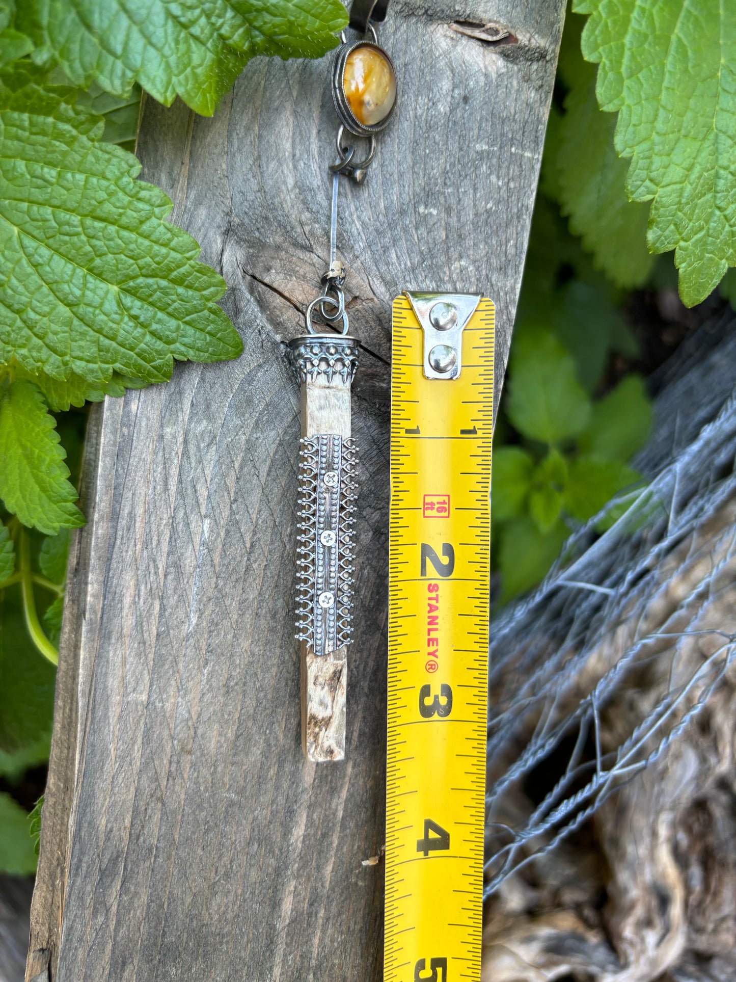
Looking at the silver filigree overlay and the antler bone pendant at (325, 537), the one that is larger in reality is the antler bone pendant.
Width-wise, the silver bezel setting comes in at 0.012m.
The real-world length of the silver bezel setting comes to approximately 0.017m.
